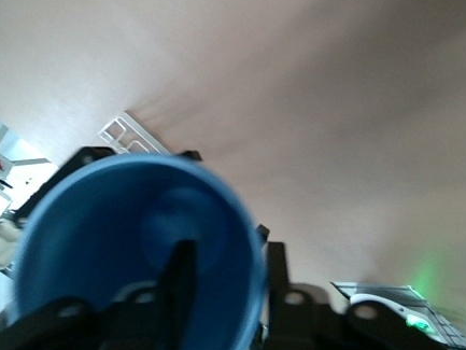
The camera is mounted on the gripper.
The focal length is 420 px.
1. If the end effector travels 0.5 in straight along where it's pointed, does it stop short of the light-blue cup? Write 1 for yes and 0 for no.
1
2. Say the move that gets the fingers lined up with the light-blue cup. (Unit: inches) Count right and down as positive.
-2.3, -0.2
